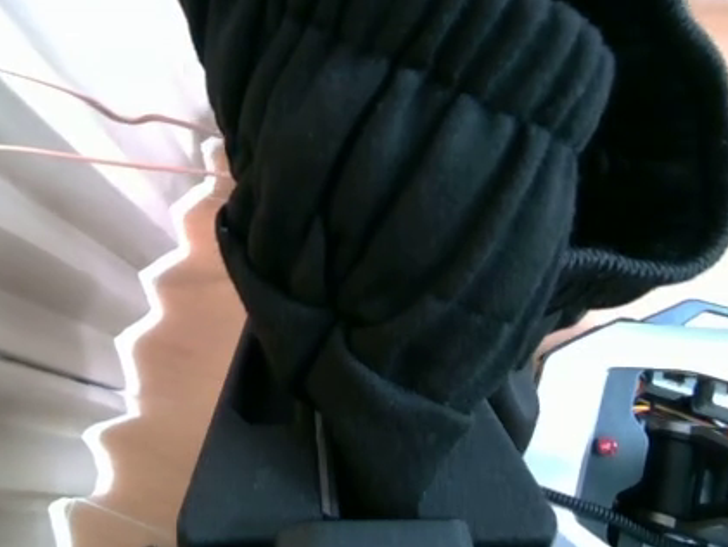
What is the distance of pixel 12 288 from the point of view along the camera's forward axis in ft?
3.239

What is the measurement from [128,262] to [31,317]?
0.376 meters

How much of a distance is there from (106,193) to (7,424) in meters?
0.521

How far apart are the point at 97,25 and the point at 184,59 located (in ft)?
1.046

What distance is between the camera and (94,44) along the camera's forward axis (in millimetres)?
1066

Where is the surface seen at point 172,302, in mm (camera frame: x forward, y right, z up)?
(1461, -516, -76)

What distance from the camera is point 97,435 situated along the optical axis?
4.374ft

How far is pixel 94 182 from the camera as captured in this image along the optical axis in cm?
113.1

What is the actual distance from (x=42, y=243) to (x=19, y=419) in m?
0.369

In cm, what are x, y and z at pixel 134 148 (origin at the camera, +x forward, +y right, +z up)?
(127.8, -54.5, 29.9)

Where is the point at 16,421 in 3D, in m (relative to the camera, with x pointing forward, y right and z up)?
(1.054, -0.703, -0.301)

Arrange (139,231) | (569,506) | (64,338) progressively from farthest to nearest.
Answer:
(139,231) > (64,338) > (569,506)

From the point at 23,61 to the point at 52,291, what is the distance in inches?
17.57

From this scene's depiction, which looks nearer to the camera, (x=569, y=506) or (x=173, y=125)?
(x=569, y=506)

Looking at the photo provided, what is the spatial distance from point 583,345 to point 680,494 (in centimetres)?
27.6

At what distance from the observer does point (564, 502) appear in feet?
3.133

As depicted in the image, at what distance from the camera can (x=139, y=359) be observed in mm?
1413

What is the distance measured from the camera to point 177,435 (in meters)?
1.335

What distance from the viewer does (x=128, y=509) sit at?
1283mm

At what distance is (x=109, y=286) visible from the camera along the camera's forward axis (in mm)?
1236

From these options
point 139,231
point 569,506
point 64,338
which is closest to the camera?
point 569,506

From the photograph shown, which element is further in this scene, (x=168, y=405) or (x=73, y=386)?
(x=168, y=405)

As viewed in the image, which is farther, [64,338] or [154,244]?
[154,244]
